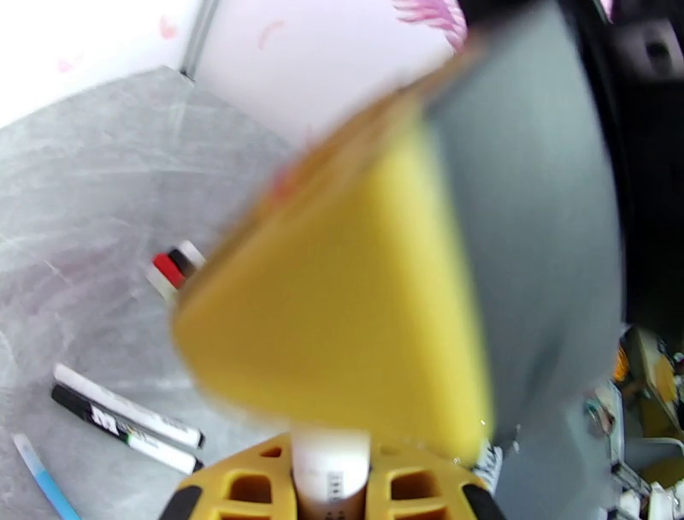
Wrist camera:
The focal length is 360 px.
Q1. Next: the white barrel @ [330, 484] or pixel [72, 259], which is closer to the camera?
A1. That would be the white barrel @ [330, 484].

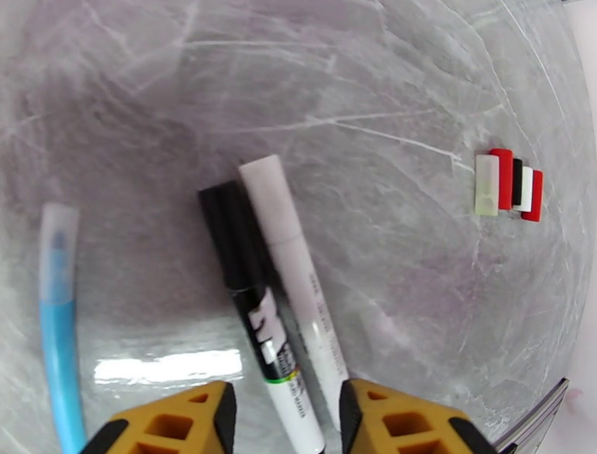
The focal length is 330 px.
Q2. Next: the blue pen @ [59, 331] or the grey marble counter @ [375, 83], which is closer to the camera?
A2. That would be the blue pen.

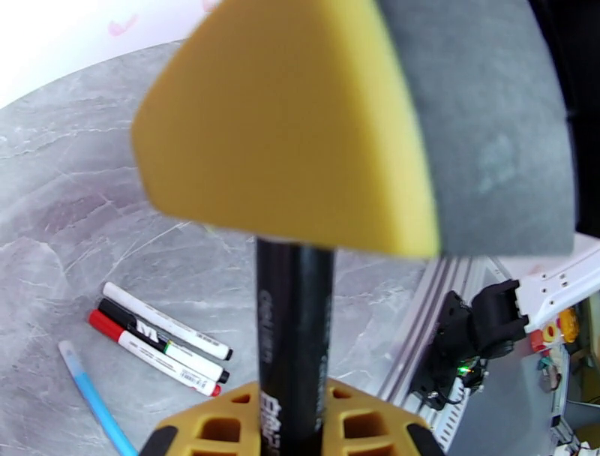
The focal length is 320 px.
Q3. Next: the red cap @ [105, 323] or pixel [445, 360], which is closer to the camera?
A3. That would be the red cap @ [105, 323].

